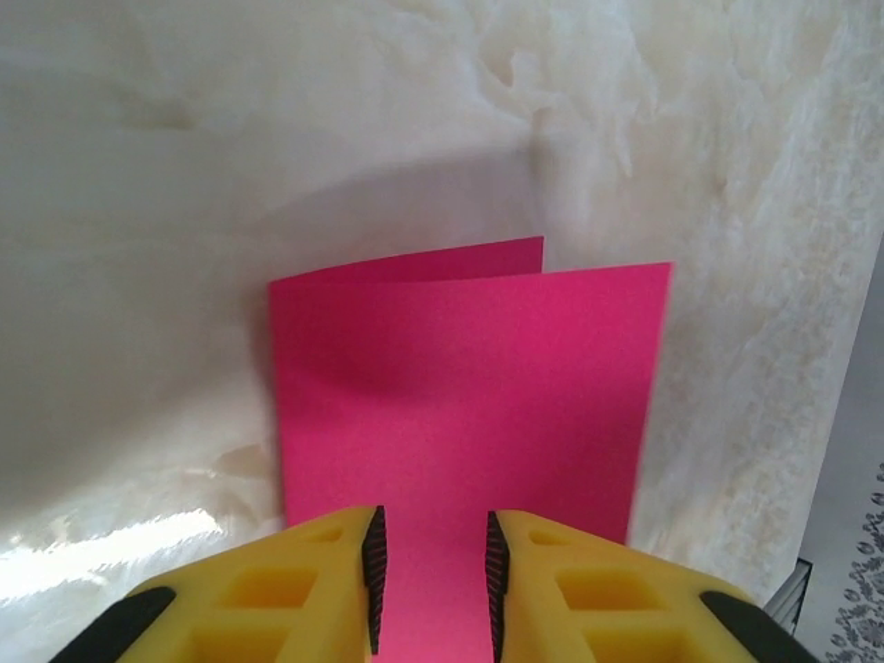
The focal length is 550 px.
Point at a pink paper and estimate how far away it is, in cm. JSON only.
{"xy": [459, 383], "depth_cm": 12.0}
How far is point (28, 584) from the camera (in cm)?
9.5
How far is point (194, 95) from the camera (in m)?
0.095
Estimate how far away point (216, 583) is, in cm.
6.6
